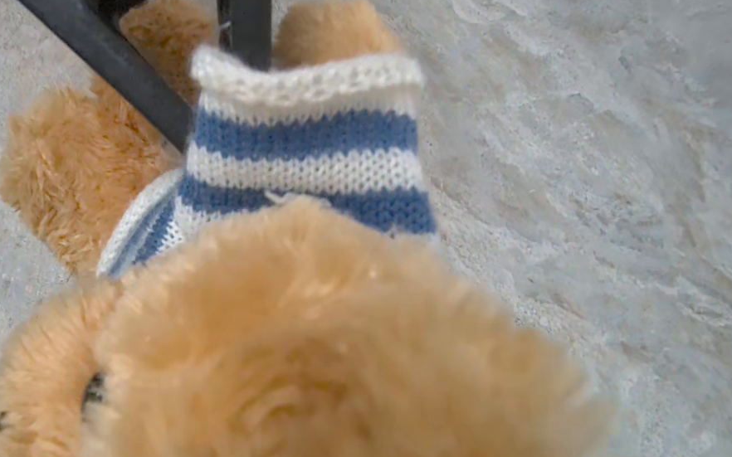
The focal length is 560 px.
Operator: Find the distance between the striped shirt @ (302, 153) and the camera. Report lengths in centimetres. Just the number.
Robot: 11.4
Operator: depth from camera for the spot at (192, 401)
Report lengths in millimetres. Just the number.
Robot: 60
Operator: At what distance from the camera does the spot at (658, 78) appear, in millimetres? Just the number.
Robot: 496
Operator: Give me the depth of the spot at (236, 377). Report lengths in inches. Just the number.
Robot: 2.4
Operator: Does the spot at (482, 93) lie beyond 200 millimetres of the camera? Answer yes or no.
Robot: yes
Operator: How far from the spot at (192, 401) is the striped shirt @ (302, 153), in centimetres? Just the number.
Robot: 6.3
